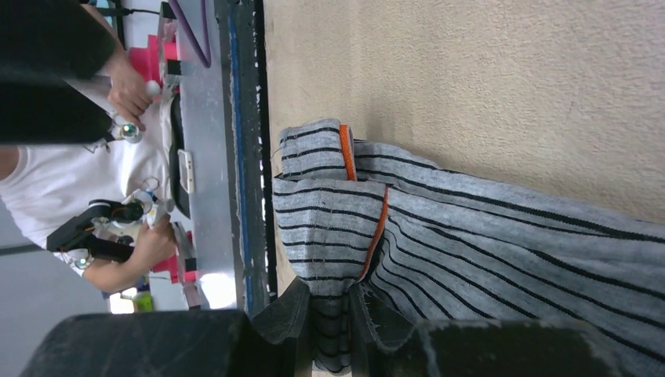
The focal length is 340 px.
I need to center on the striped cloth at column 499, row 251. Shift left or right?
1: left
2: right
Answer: 2
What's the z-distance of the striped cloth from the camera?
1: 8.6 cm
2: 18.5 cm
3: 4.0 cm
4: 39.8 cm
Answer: 1
